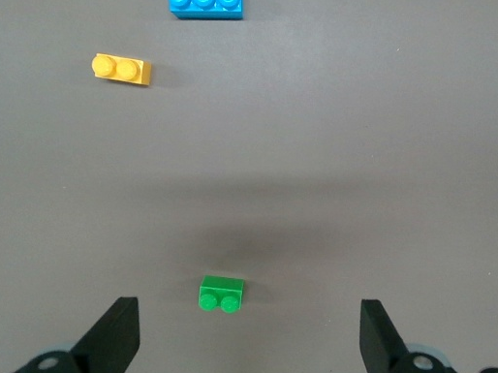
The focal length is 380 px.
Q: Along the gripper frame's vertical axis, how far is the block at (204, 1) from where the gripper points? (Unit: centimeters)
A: up: 24.0 cm
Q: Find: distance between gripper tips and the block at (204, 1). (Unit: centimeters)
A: 41.4 cm
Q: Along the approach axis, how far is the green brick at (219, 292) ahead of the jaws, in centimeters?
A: 38.3 cm
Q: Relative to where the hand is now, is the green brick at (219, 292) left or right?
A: left
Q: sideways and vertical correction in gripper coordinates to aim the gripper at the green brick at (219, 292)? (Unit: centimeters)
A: left: 7.4 cm / down: 16.2 cm
